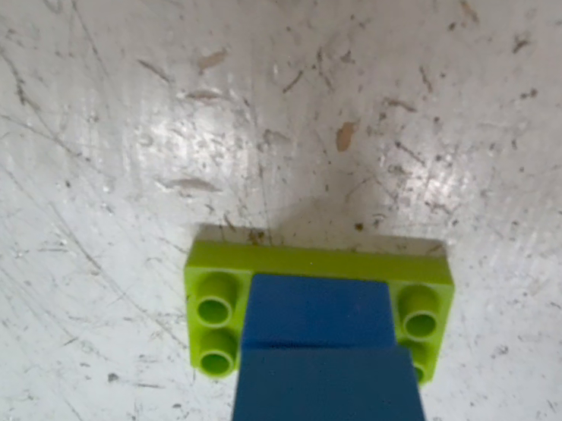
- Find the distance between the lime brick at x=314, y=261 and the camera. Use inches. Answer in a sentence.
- The distance between the lens and the lime brick at x=314, y=261 is 5 inches.
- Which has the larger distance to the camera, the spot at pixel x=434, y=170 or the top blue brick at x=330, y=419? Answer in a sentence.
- Between the top blue brick at x=330, y=419 and the spot at pixel x=434, y=170, the one that lies farther from the camera is the spot at pixel x=434, y=170.
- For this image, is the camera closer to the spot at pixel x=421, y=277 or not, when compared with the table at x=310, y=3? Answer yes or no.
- no
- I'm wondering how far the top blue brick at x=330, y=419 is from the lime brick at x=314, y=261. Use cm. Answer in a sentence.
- The distance of the lime brick at x=314, y=261 from the top blue brick at x=330, y=419 is about 4 centimeters.
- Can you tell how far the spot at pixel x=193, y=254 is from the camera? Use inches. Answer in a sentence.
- The spot at pixel x=193, y=254 has a depth from the camera of 5 inches.
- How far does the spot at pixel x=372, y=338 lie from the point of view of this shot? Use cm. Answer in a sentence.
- The spot at pixel x=372, y=338 has a depth from the camera of 10 centimeters.
